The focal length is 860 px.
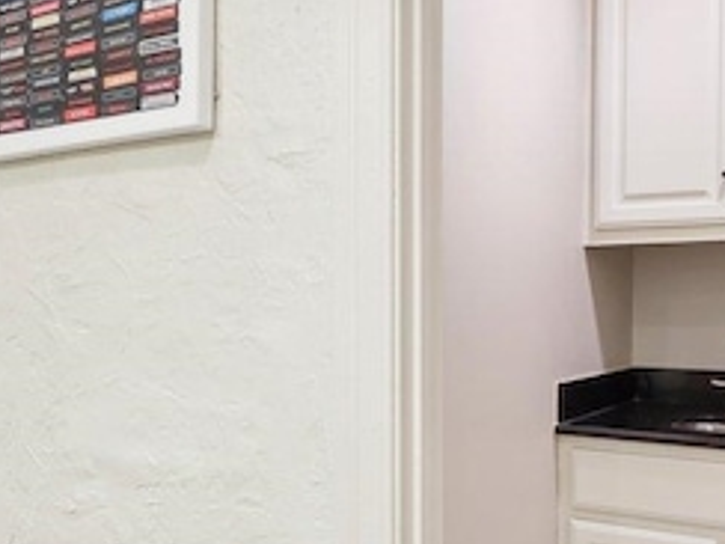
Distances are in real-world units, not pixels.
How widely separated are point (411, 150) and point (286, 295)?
294 millimetres

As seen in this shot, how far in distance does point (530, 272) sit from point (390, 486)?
1.10 metres

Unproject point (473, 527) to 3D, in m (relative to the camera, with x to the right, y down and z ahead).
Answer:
(0.25, 0.57, 1.90)

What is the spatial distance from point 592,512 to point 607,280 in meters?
0.76

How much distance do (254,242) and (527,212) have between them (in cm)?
100

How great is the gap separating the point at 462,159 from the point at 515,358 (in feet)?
1.73

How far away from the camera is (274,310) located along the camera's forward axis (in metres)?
1.32

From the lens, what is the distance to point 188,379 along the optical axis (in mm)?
1420

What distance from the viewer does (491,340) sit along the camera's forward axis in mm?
1975

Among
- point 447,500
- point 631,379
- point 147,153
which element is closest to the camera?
point 147,153

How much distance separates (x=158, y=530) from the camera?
4.74 feet

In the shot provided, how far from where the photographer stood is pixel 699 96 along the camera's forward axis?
2.36 m

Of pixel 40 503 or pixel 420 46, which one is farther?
pixel 40 503

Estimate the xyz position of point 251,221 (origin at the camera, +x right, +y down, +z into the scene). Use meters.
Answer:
(-0.17, -0.08, 1.36)

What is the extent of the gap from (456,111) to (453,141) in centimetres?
7

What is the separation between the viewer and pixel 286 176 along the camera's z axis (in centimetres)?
132

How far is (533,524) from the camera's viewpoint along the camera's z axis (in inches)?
85.2

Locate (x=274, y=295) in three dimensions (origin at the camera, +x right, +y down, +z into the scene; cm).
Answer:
(-13, 4, 133)

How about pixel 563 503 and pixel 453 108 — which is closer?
pixel 453 108

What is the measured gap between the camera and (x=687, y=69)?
7.78ft

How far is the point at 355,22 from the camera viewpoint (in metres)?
1.23

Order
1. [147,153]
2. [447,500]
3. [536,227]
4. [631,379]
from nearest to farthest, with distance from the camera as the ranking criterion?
[147,153]
[447,500]
[536,227]
[631,379]

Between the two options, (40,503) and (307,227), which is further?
(40,503)
